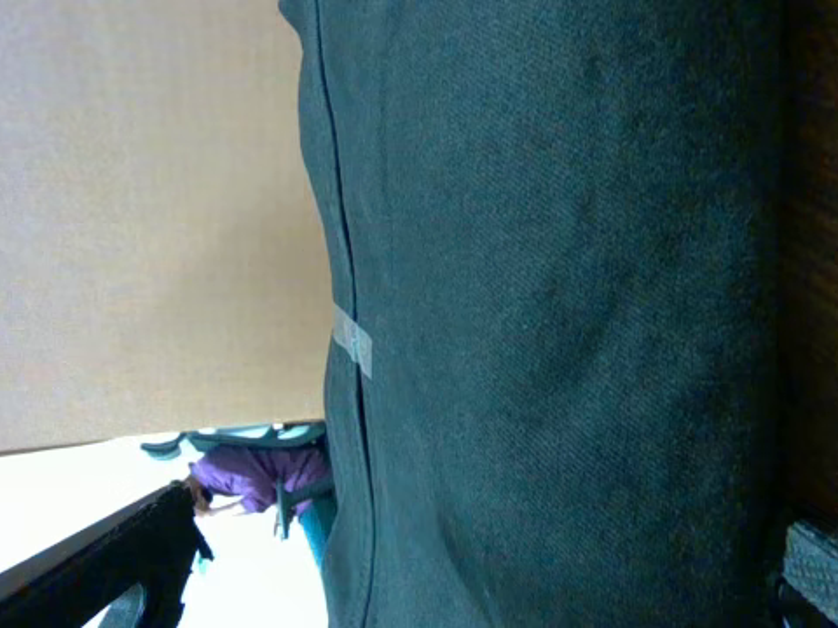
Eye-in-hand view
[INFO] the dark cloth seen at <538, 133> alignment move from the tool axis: 0.4 inches right, 2.4 inches up
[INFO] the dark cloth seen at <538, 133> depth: 2.8 inches
